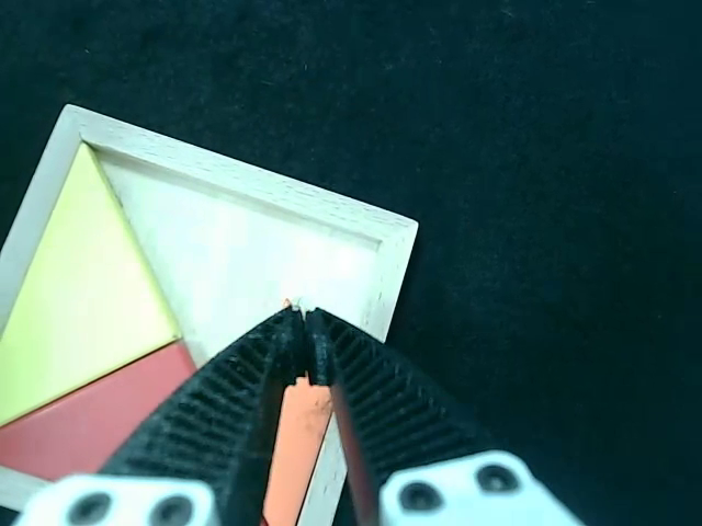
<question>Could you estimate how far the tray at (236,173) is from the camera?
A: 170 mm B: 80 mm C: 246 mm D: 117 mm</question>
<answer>A</answer>
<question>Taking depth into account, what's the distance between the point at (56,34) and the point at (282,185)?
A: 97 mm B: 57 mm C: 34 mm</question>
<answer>A</answer>
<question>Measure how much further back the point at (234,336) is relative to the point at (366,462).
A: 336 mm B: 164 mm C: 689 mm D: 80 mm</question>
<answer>D</answer>
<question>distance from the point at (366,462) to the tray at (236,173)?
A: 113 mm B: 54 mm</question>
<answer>A</answer>
